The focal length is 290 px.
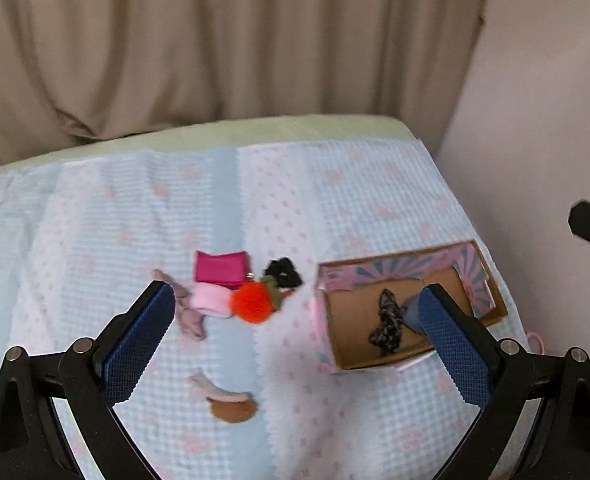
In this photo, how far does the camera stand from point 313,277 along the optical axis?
554 millimetres

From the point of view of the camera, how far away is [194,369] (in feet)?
1.466

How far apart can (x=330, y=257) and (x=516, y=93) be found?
66.7 cm

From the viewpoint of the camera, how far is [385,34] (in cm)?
69.1

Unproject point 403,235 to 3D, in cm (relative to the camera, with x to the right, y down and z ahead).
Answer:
(23.9, -0.7, 61.0)

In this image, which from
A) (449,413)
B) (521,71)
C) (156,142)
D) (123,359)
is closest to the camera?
(123,359)

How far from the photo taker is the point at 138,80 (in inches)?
25.18

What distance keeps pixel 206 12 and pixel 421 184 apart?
2.409 feet

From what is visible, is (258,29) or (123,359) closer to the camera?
(123,359)

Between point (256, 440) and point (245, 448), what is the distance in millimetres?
25

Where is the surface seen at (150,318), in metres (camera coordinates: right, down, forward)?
(-0.051, 0.029, 0.091)

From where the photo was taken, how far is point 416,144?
0.781 m

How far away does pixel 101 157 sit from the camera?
0.693 meters

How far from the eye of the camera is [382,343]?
452mm

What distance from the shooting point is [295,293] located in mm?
538

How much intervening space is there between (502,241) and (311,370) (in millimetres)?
661

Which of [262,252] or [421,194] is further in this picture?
[421,194]

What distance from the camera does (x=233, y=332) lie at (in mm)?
492

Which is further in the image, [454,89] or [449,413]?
[454,89]

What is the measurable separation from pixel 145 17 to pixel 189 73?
216 millimetres

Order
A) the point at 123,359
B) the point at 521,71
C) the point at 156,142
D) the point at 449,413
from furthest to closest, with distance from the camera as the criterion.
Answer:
the point at 156,142 → the point at 521,71 → the point at 449,413 → the point at 123,359

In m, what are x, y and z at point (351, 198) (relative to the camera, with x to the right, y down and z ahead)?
(0.130, -0.096, 0.663)

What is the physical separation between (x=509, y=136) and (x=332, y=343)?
0.715 m
